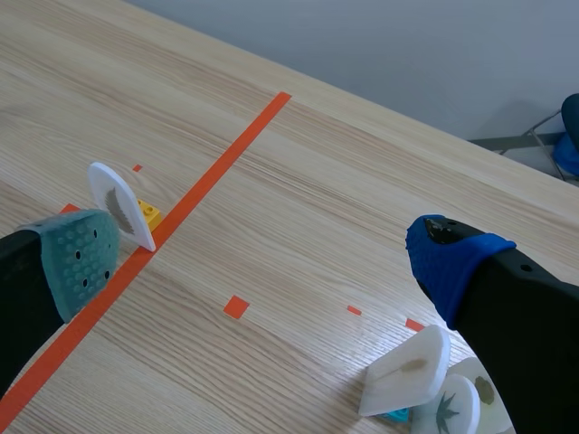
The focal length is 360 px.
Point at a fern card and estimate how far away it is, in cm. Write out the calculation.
Position in the image: (117, 202)
Edges: (87, 168), (152, 237)
Size in pixels = √((152 - 87)² + (237 - 168)²) = 95 px
Real size ≈ 8.9 cm
Depth = focal length × real size / size in pixels = 360 × 8.9 / 95 = 33.7 cm
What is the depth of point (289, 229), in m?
0.413
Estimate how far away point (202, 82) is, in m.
0.538
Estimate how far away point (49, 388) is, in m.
0.295
